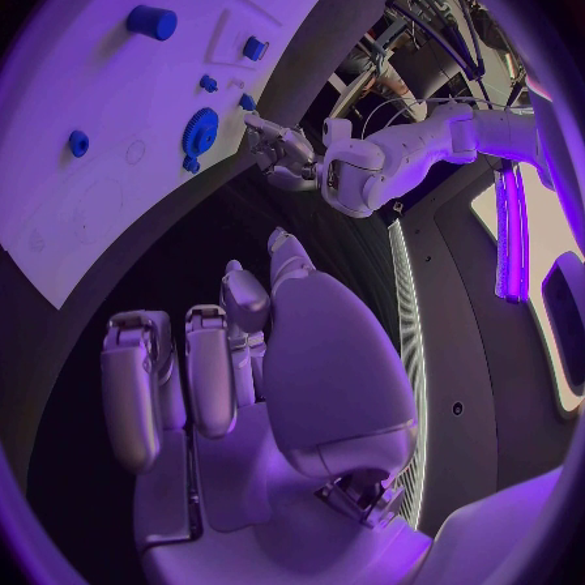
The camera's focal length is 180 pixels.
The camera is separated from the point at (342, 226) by 147.7 centimeters.
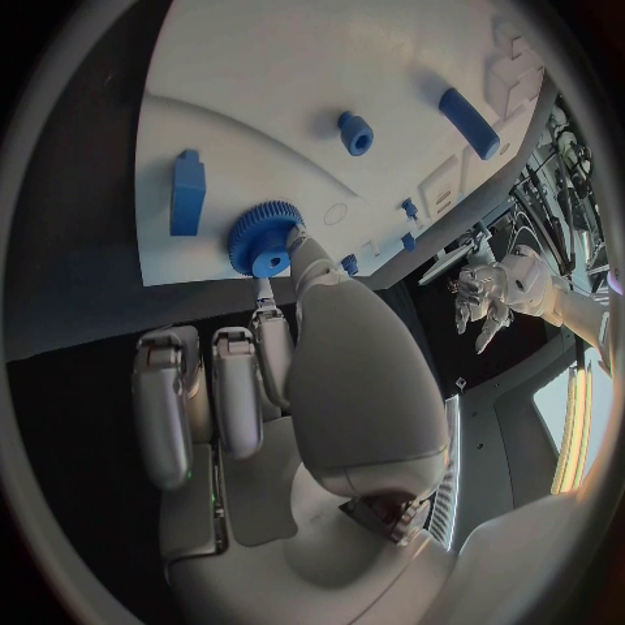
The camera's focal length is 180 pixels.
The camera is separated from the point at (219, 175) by 7.2 centimeters.
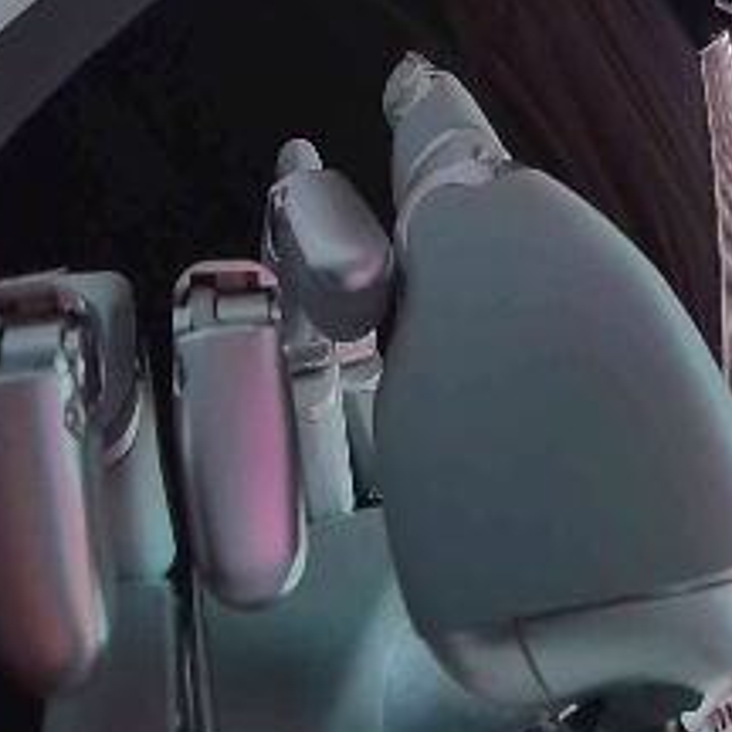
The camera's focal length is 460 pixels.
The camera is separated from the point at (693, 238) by 135.0 centimeters.
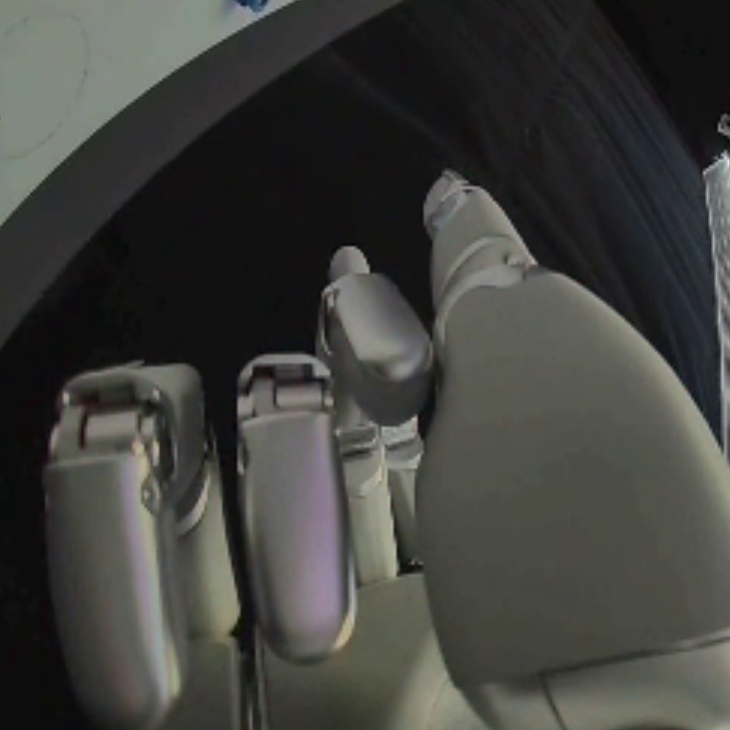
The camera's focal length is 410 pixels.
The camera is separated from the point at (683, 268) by 138.0 centimeters.
